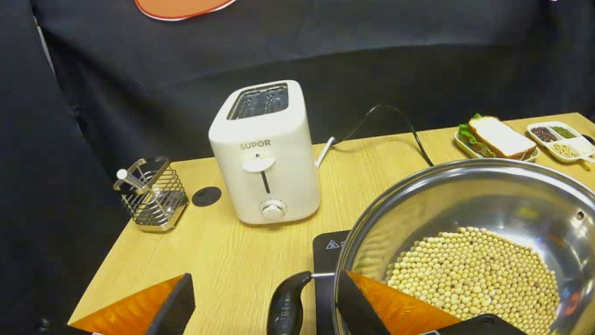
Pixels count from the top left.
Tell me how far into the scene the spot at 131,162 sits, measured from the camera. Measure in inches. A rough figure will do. 24 inches
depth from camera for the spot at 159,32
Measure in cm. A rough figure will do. 46 centimetres
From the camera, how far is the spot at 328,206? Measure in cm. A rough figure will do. 39 centimetres
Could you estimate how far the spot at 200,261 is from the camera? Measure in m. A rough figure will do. 0.32 metres
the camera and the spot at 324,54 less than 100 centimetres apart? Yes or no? yes
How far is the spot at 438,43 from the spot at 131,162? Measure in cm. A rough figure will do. 79 centimetres
